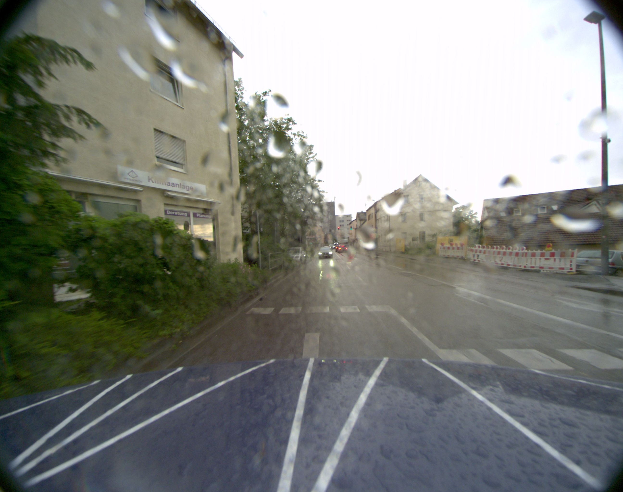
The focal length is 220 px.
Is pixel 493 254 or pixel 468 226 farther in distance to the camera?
pixel 468 226

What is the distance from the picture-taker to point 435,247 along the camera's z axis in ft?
80.3

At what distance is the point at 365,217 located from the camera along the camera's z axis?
6461 cm

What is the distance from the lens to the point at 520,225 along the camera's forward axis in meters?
24.2

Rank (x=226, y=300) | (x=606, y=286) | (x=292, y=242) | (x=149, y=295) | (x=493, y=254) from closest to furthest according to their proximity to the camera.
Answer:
1. (x=149, y=295)
2. (x=226, y=300)
3. (x=606, y=286)
4. (x=493, y=254)
5. (x=292, y=242)

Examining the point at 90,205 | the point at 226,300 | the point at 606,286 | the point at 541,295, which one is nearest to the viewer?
the point at 226,300

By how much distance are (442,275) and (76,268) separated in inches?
875

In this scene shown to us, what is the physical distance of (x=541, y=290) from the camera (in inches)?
416

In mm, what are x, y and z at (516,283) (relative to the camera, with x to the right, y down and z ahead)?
(11193, 1929, 12034)

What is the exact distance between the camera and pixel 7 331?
1.69m

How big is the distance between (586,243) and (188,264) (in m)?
32.0

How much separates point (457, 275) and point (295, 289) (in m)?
16.0

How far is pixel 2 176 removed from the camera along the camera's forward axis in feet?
5.92

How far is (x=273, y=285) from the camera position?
948 centimetres

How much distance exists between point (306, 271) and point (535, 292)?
12228mm

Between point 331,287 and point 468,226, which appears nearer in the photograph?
point 331,287

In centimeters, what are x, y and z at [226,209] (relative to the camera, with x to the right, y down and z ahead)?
(-417, -191, 1062)

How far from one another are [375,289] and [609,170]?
992 cm

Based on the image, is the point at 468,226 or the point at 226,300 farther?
the point at 468,226

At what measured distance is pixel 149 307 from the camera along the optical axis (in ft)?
11.0

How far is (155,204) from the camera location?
25.8 ft

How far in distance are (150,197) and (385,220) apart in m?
35.4

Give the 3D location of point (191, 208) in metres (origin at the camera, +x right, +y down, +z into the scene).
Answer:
(-5.02, -1.65, 9.03)
